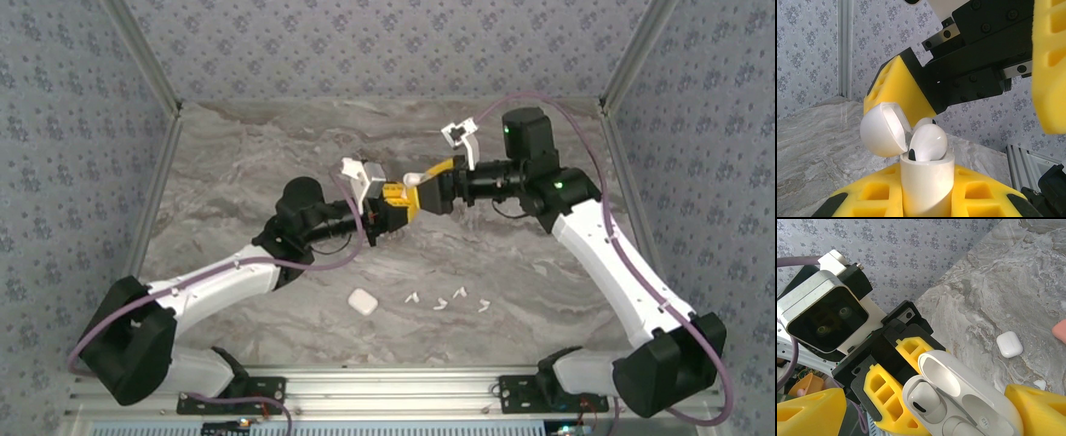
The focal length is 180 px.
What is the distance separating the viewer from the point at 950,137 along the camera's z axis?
63.4 centimetres

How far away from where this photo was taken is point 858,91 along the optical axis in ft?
2.612

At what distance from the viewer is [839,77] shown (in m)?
0.758

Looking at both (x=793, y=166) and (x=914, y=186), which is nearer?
(x=914, y=186)

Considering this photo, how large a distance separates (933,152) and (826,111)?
655 mm

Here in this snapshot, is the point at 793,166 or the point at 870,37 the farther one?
the point at 870,37

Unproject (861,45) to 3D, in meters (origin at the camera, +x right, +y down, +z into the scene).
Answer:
(-0.235, -0.255, 0.707)

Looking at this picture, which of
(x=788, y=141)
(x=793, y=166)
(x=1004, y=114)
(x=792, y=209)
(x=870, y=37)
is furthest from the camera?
(x=870, y=37)

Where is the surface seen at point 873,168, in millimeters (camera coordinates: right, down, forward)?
(-117, 150, 440)

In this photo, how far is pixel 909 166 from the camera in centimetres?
6.1

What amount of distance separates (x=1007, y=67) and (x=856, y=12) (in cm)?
70.2

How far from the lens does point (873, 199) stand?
69 mm

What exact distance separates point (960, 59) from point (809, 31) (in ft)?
2.043

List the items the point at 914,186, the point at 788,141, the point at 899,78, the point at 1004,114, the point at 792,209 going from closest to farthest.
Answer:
1. the point at 914,186
2. the point at 899,78
3. the point at 792,209
4. the point at 788,141
5. the point at 1004,114

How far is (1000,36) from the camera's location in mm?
108

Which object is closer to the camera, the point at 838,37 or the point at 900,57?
the point at 900,57

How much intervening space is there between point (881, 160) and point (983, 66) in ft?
1.337

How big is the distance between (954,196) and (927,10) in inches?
25.11

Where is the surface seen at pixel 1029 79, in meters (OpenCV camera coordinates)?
(0.354, -0.096, 0.570)

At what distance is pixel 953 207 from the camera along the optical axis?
0.055 meters

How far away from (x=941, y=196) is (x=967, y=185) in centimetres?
1.3

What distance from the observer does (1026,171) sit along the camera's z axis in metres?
0.547

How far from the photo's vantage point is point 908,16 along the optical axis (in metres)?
0.614
